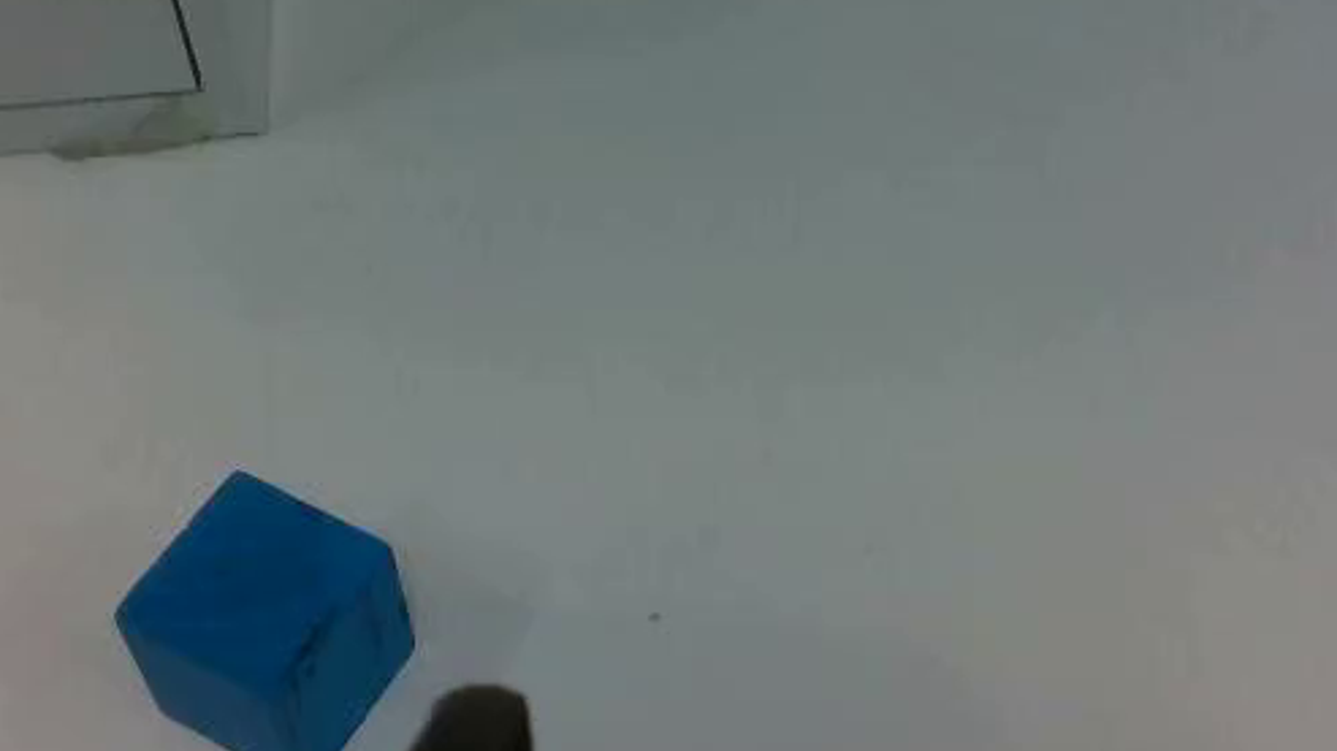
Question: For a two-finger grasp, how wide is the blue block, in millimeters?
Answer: 66 millimetres.

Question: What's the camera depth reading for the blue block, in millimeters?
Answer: 394 millimetres.

